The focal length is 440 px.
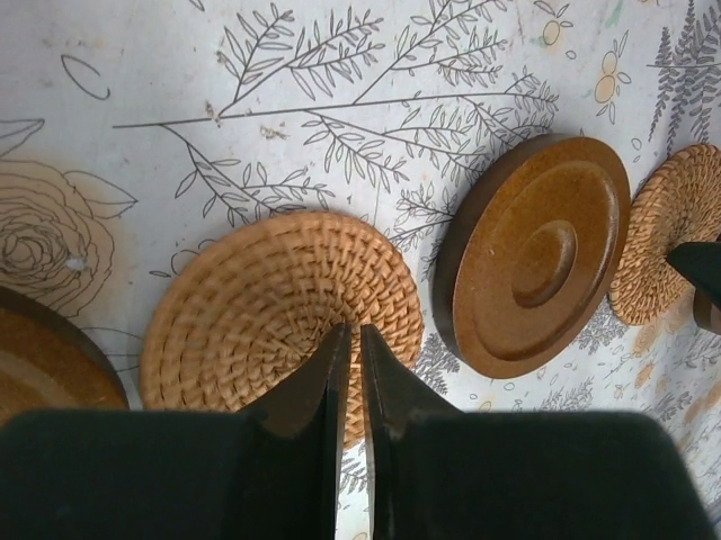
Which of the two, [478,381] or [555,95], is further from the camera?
[478,381]

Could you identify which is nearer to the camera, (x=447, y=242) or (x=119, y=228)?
(x=119, y=228)

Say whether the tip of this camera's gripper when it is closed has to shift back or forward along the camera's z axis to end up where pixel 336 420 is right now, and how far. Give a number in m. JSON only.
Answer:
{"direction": "back", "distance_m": 0.050}

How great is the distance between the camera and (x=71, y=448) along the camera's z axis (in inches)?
1.29

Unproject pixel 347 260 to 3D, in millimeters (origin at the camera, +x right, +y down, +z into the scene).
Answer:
(-5, -5, 136)

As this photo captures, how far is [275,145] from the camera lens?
12.2cm

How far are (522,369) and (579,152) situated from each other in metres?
0.099

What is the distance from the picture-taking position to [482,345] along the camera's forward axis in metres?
0.185

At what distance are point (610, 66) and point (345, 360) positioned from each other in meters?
0.163

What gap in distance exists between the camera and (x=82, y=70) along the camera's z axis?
0.095 meters

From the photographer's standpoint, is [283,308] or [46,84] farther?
[283,308]

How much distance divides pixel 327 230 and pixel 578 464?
0.106 m

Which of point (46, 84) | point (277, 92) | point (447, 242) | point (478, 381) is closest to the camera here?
point (46, 84)

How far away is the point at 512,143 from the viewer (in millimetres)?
167

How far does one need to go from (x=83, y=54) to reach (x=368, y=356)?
94 millimetres

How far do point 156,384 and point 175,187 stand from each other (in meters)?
0.055

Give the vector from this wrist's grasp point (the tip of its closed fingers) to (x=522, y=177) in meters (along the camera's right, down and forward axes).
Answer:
(0.061, -0.054, 0.008)

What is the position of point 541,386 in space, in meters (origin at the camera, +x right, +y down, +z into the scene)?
(0.099, 0.062, 0.243)

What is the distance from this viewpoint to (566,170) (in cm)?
17.1

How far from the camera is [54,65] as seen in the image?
9.3 cm

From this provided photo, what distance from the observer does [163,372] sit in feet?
0.402

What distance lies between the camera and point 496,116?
0.519 feet

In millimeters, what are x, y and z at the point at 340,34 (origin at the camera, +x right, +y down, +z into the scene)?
(-6, -67, 120)

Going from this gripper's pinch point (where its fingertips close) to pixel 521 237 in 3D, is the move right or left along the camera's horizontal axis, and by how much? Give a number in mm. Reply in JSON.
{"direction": "right", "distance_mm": 67}

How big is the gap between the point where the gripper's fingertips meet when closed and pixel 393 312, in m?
0.016

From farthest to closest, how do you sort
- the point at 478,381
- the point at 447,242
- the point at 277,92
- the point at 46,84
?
1. the point at 478,381
2. the point at 447,242
3. the point at 277,92
4. the point at 46,84

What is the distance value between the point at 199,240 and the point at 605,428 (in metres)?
0.110
